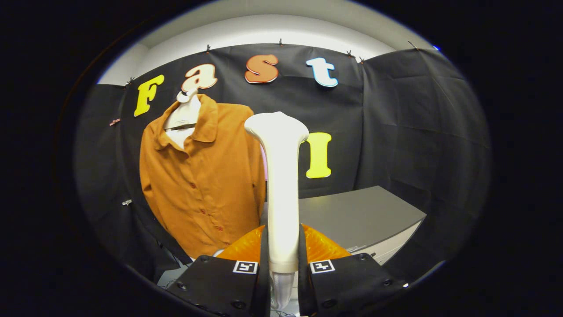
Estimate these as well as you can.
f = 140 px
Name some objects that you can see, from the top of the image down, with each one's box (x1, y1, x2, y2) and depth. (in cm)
yellow letter: [182, 64, 218, 92], 59.3 cm
white clothes hanger: [163, 88, 201, 130], 32.4 cm
orange button-up shirt: [139, 94, 265, 258], 35.8 cm
yellow letter: [306, 133, 332, 178], 82.8 cm

